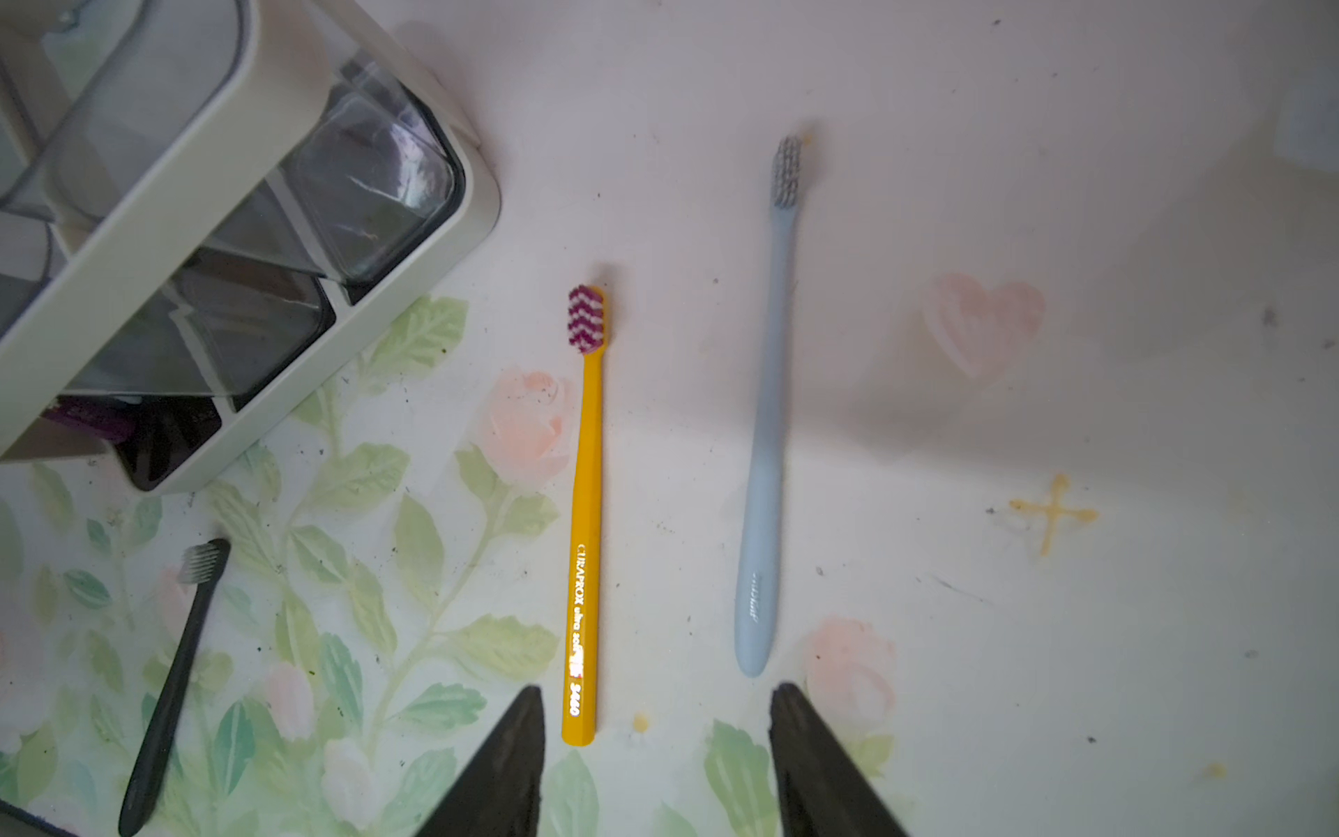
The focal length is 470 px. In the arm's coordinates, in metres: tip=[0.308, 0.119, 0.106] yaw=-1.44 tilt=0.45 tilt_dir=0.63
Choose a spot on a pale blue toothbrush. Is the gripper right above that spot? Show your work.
Pale blue toothbrush: pixel (760, 547)
Where the gripper would land: (715, 552)
Error right in the image ≈ 0.019 m
Error up in the image ≈ 0.004 m
Image right, in the arm's axes = (cos(yaw), sin(yaw)) = (cos(-1.44), sin(-1.44)) = (0.130, -0.991)
Image up, in the arm's axes = (-sin(yaw), cos(yaw)) = (0.991, 0.130)
Move = error right × image right + error up × image up = 0.019 × (0.130, -0.991) + 0.004 × (0.991, 0.130) = (0.006, -0.018) m
New position = tip + move = (0.308, 0.119) + (0.006, -0.018) = (0.314, 0.101) m
Distance to move = √(0.006² + (-0.018)²) = 0.019 m
Lined up (within 0.02 m)? 0.019 < 0.02, so yes
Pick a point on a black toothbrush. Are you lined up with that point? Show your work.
Black toothbrush: pixel (206, 559)
Where the gripper would land: (715, 552)
Error right in the image ≈ -0.264 m
Error up in the image ≈ -0.021 m
Image right, in the arm's axes = (cos(yaw), sin(yaw)) = (cos(-1.44), sin(-1.44)) = (0.130, -0.991)
Image up, in the arm's axes = (-sin(yaw), cos(yaw)) = (0.991, 0.130)
Move = error right × image right + error up × image up = -0.264 × (0.130, -0.991) + (-0.021) × (0.991, 0.130) = (-0.055, 0.259) m
New position = tip + move = (0.308, 0.119) + (-0.055, 0.259) = (0.253, 0.378) m
Distance to move = √((-0.055)² + 0.259²) = 0.265 m
Lined up (within 0.02 m)? 0.265 ≥ 0.02, so no
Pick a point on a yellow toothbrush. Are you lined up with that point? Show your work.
Yellow toothbrush: pixel (588, 329)
Where the gripper would land: (715, 552)
Error right in the image ≈ -0.047 m
Error up in the image ≈ 0.082 m
Image right, in the arm's axes = (cos(yaw), sin(yaw)) = (cos(-1.44), sin(-1.44)) = (0.130, -0.991)
Image up, in the arm's axes = (-sin(yaw), cos(yaw)) = (0.991, 0.130)
Move = error right × image right + error up × image up = -0.047 × (0.130, -0.991) + 0.082 × (0.991, 0.130) = (0.075, 0.057) m
New position = tip + move = (0.308, 0.119) + (0.075, 0.057) = (0.383, 0.176) m
Distance to move = √(0.075² + 0.057²) = 0.094 m
Lined up (within 0.02 m)? 0.094 ≥ 0.02, so no
